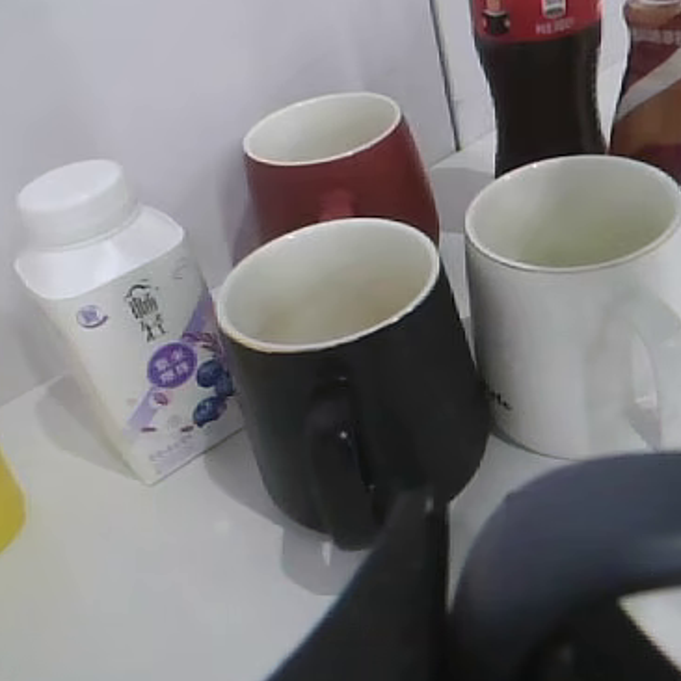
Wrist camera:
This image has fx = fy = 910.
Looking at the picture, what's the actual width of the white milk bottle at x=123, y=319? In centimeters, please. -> 5.7 centimeters
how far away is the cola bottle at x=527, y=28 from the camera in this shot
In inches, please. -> 16.6 inches
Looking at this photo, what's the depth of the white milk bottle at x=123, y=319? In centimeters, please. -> 35.0 centimeters
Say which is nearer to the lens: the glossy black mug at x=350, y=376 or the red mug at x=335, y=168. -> the glossy black mug
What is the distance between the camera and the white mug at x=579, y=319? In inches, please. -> 12.5 inches
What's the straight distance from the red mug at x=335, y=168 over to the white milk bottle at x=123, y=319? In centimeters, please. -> 12.2 centimeters
